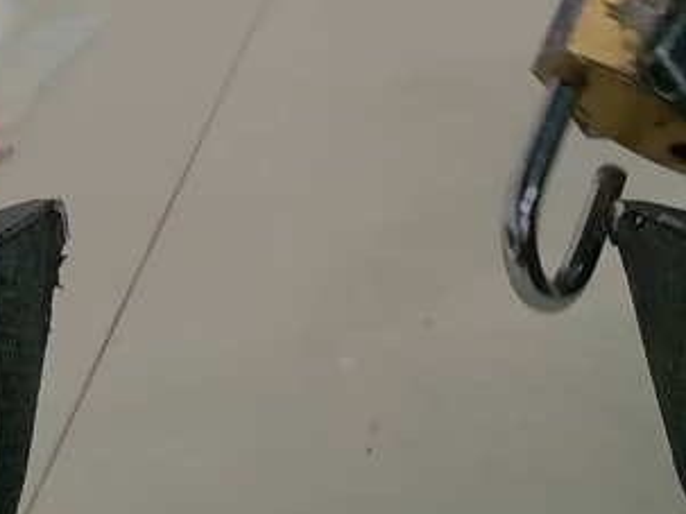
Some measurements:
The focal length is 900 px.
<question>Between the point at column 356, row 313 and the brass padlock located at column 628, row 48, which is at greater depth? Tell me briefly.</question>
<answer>The point at column 356, row 313.</answer>
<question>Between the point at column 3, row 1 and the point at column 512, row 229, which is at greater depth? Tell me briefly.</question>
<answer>The point at column 3, row 1.</answer>
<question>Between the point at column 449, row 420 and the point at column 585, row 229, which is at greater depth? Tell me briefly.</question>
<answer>The point at column 449, row 420.</answer>
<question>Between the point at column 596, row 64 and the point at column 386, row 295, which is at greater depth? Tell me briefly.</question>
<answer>The point at column 386, row 295.</answer>
